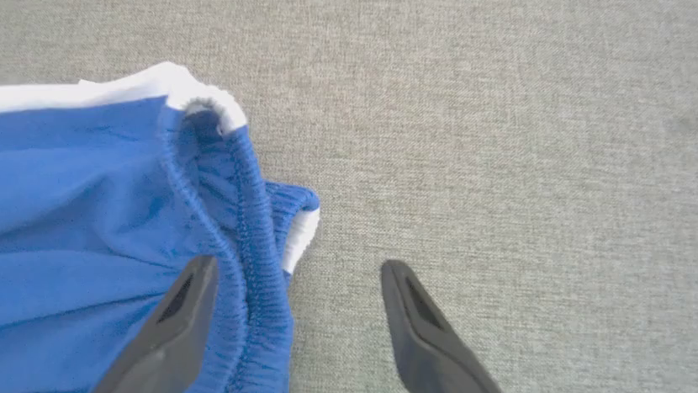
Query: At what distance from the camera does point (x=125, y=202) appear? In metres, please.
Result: 0.136
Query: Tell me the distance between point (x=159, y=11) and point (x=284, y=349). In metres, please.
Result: 0.156
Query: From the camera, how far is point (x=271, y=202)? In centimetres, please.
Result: 13.9
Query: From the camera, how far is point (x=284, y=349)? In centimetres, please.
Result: 12.1
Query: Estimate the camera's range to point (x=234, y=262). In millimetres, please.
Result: 120
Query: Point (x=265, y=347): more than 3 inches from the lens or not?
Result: yes
